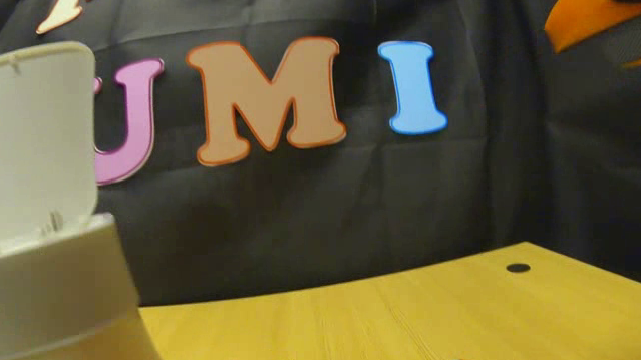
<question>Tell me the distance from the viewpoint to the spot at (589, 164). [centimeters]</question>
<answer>approximately 58.4 cm</answer>
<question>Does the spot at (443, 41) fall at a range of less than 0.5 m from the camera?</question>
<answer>no</answer>
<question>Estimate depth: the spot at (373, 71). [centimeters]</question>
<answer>approximately 67.3 cm</answer>
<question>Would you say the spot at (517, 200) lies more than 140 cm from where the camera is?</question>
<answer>no</answer>
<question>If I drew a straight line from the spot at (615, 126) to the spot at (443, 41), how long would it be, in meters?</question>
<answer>approximately 0.506 m</answer>
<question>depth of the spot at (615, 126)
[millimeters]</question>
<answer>approximately 529 mm</answer>
